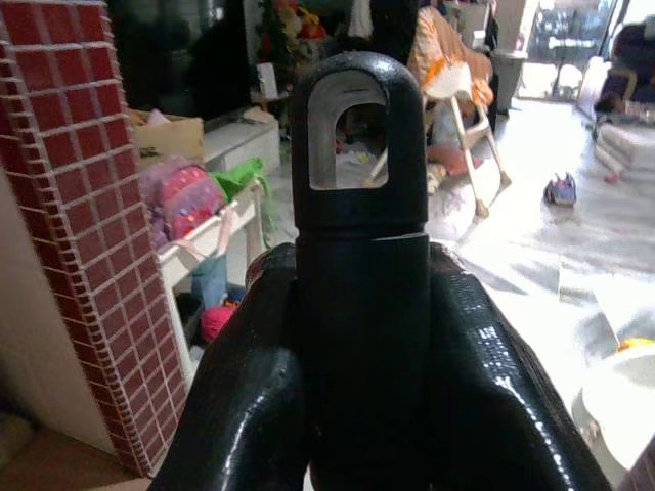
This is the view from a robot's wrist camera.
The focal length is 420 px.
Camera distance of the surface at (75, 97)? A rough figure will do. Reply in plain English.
The depth is 56 cm.
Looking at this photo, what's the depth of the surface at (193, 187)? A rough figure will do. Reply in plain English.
It's roughly 96 cm from the lens.
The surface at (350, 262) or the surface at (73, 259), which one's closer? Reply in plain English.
the surface at (350, 262)
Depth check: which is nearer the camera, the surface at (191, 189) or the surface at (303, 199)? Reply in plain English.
That would be the surface at (303, 199).
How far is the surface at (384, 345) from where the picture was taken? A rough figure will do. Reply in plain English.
Its depth is about 6 cm.
